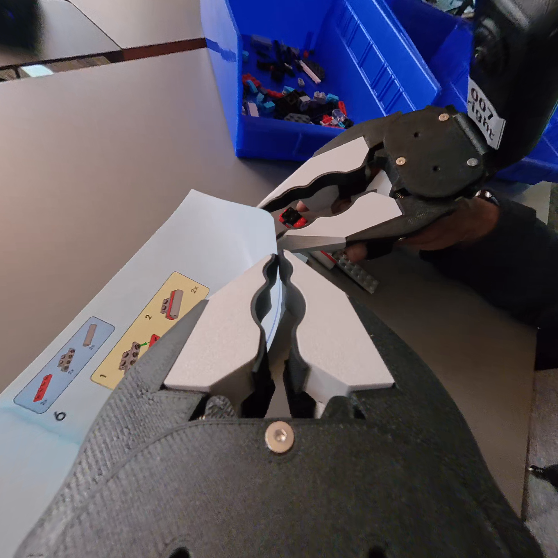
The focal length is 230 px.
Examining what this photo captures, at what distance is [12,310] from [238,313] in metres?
0.161

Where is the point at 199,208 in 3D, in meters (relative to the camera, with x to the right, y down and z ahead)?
(-0.074, -0.065, 0.217)

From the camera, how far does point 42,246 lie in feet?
0.542

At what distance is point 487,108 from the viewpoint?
131 millimetres

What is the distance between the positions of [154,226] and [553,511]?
39.4 centimetres

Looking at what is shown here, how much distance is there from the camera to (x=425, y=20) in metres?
0.402

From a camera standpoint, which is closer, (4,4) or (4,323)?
(4,323)

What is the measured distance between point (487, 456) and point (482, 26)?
30.2cm

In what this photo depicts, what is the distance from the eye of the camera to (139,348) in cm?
15.8

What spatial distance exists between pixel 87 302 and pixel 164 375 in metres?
0.136

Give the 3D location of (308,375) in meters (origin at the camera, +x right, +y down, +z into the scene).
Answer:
(0.009, 0.028, 0.069)

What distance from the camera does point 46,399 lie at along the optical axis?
133mm

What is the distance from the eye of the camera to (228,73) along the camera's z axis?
21.9 centimetres

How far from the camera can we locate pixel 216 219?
0.218 metres

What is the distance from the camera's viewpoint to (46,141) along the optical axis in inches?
7.78

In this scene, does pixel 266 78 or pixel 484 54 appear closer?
pixel 484 54

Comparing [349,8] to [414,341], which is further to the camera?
[349,8]

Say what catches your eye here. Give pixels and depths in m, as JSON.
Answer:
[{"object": "blue bin", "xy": [302, 141], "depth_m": 0.236}, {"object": "grey table", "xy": [121, 150], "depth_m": 0.216}, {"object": "grey studded plate", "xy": [356, 272], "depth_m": 0.237}, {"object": "light-blue instruction booklet", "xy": [211, 241], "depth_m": 0.207}]
